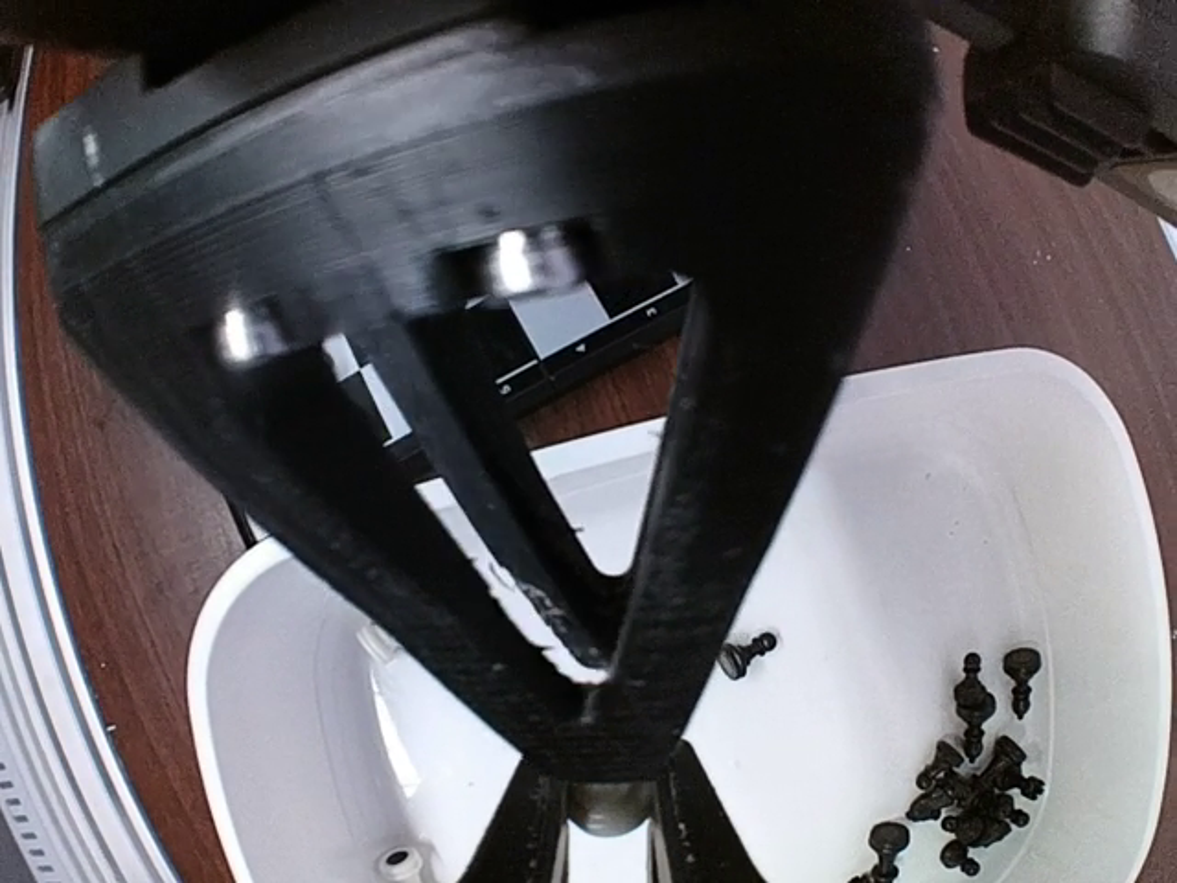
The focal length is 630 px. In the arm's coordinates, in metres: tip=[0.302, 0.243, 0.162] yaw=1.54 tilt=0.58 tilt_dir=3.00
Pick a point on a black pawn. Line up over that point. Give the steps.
Black pawn: at (1023, 663)
Where the gripper would land: (608, 770)
Error right in the image ≈ 0.204 m
Error up in the image ≈ -0.032 m, ignoring height (the point only appears above the landing spot because of the viewpoint)
Image right, in the arm's axes = (cos(yaw), sin(yaw)) = (cos(1.54), sin(1.54)) = (0.031, 1.000)
Image up, in the arm's axes = (-sin(yaw), cos(yaw)) = (-1.000, 0.031)
Move = error right · image right + error up · image up = 0.204 · (0.031, 1.000) + (-0.032) · (-1.000, 0.031) = (0.038, 0.203) m
Goal = tip + move = (0.302, 0.243) + (0.038, 0.203) = (0.340, 0.446) m
Distance to move = √(0.038² + 0.203²) = 0.207 m
Lined up already (within 0.02 m)? 0.207 ≥ 0.02, so no
